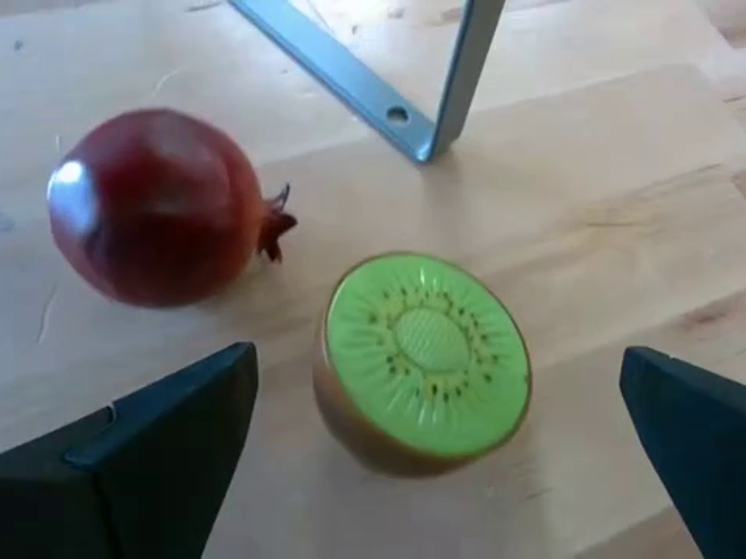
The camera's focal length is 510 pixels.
- Give me the fingertip distance to the kiwi slice. Measure in centimeters.
- 0.8 centimetres
